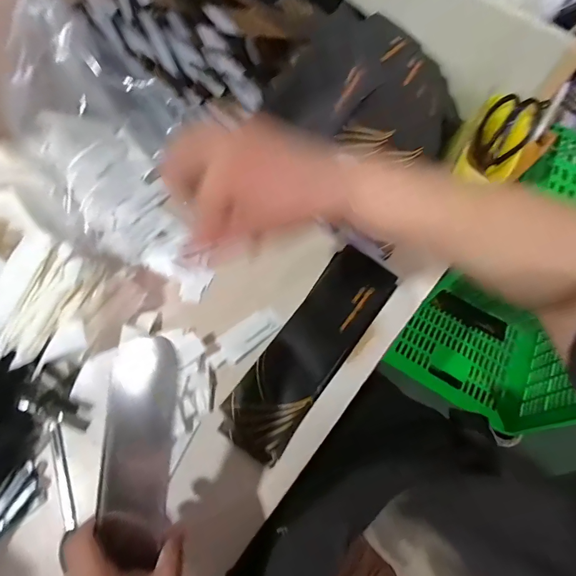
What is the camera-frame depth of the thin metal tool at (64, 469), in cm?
42.5
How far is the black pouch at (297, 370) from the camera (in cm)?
47.1
